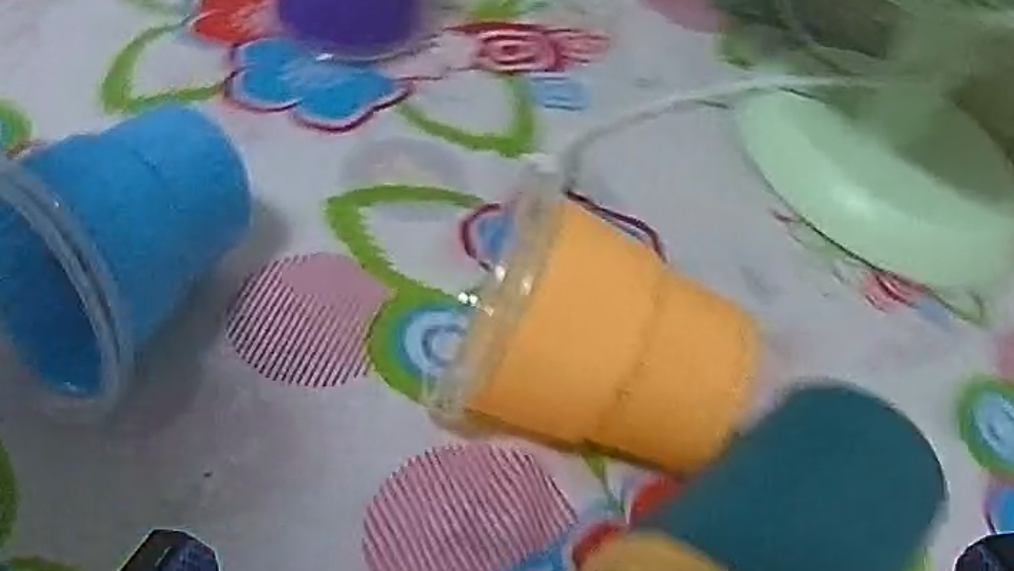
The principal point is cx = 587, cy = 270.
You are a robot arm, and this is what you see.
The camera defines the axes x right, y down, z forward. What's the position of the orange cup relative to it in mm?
(6, 14, 230)
